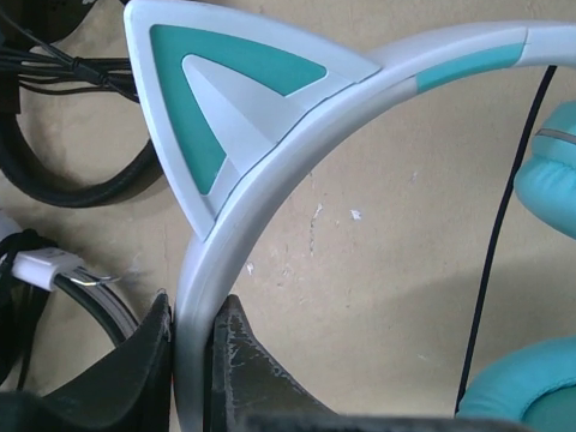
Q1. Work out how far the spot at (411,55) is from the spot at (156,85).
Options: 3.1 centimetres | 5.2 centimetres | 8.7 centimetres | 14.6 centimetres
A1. 5.2 centimetres

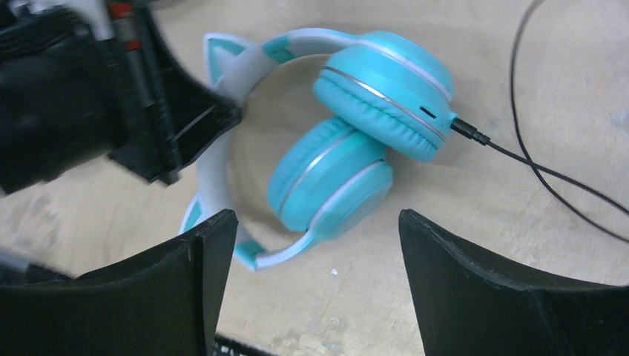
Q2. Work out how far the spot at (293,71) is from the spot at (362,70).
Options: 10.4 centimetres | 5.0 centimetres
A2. 10.4 centimetres

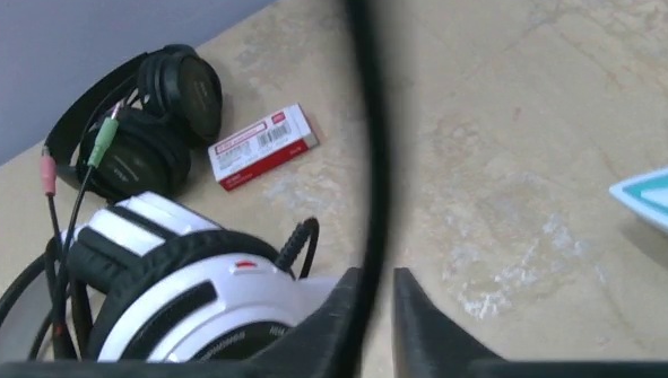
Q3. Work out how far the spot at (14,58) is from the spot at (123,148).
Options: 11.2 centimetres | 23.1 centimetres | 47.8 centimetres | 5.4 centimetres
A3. 23.1 centimetres

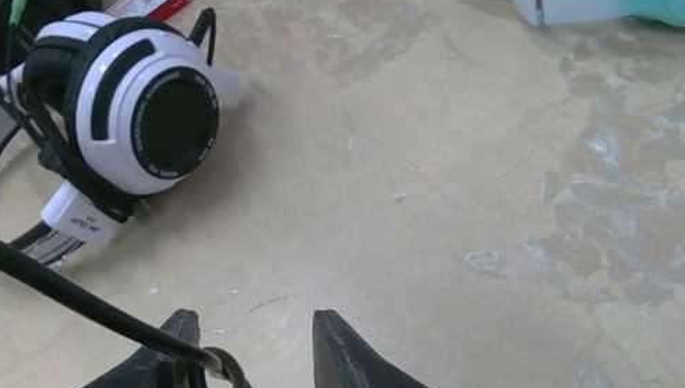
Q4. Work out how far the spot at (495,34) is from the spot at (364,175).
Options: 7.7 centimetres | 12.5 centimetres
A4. 12.5 centimetres

